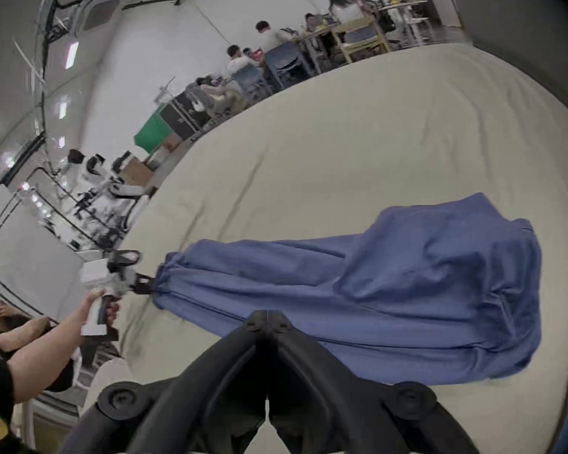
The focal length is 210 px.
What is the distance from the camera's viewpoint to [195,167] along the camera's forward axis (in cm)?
98.6

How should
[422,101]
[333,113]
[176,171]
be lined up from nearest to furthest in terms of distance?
[422,101] → [333,113] → [176,171]

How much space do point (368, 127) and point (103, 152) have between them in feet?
34.492

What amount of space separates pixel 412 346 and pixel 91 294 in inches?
22.62

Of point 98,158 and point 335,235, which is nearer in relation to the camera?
point 335,235

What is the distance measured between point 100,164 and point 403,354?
115.56 inches

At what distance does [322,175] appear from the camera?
0.405 metres

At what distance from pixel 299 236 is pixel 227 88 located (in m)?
4.221

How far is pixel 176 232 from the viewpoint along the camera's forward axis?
0.608m

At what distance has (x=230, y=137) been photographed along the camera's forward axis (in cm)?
98.8

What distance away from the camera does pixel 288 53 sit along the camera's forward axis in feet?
7.181

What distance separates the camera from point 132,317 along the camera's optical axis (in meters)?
0.454

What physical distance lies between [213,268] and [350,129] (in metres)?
0.436

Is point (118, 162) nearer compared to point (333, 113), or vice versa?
point (333, 113)

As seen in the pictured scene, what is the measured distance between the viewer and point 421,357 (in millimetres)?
150

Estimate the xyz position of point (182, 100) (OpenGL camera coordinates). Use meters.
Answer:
(-2.552, 3.280, -4.345)

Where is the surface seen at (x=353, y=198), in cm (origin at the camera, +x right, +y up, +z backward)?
(11.3, 4.7, -33.0)

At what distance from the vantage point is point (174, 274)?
1.358 ft

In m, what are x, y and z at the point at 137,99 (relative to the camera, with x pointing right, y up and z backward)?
(-5.843, 5.283, -6.100)

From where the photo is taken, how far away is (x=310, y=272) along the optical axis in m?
0.273

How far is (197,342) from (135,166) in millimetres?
7536

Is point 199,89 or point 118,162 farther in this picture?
point 118,162

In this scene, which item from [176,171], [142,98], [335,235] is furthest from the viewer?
[142,98]
